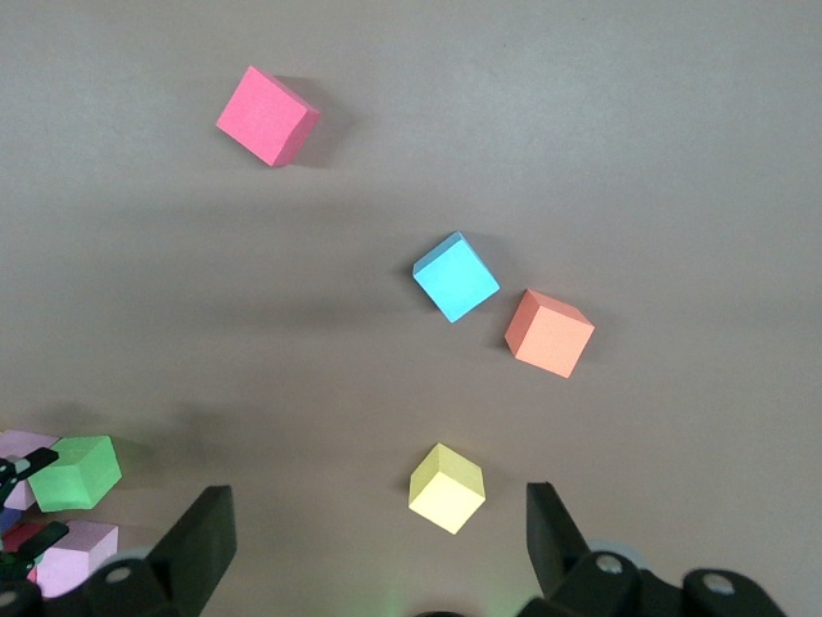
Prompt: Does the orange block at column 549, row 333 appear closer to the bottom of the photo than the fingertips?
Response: Nope.

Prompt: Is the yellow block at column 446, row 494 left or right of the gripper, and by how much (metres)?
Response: 0.050m to the right to line up with the yellow block at column 446, row 494.

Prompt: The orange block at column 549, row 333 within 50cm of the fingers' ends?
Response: yep

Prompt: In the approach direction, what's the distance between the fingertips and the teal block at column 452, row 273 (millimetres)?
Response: 314mm more.

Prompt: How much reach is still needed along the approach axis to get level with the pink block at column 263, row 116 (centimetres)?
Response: Roughly 29.3cm ahead of the tips.

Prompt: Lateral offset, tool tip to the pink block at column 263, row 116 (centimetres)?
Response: Roughly 11.7cm to the left.

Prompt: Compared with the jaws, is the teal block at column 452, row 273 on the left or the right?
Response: Right, no doubt.

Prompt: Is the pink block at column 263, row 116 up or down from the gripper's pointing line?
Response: In the gripper frame, the vertical direction toward the pink block at column 263, row 116 is up.

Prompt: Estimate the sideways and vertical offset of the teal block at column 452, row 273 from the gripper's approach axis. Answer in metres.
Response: Aligning the claw with the teal block at column 452, row 273 in the end effector's frame takes 0.050m to the right and 0.059m up.

